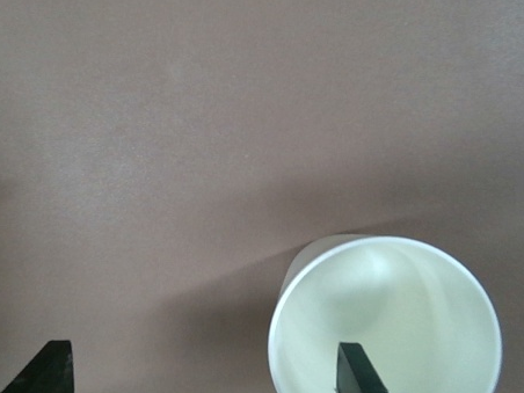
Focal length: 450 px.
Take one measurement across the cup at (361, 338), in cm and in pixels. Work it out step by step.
Actual size ≈ 7.6 cm
Edge pixels: (267, 351), (497, 321)
Apparent size = sqrt((497 - 267)^2 + (351 - 321)^2) = 232 px
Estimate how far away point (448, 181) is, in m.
0.226
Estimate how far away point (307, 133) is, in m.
0.229
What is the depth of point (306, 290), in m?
0.230
